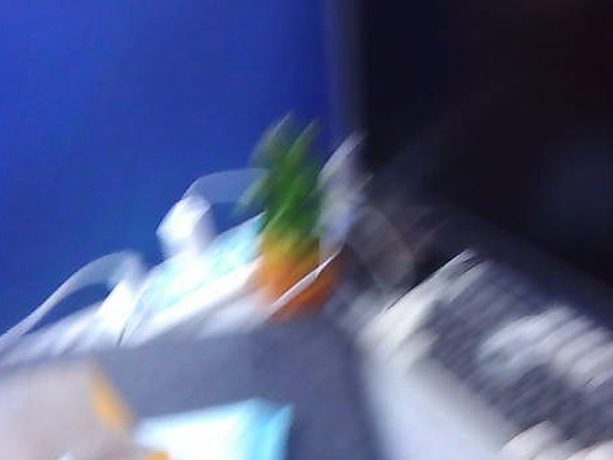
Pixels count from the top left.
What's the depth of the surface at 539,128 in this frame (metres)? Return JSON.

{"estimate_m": 0.407}

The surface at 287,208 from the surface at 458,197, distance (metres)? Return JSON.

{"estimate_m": 0.195}

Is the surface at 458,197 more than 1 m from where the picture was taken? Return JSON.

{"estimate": false}

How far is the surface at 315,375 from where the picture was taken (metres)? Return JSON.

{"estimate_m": 0.635}

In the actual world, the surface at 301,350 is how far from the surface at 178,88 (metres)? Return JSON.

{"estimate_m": 0.321}

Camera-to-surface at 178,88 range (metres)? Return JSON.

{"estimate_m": 0.663}

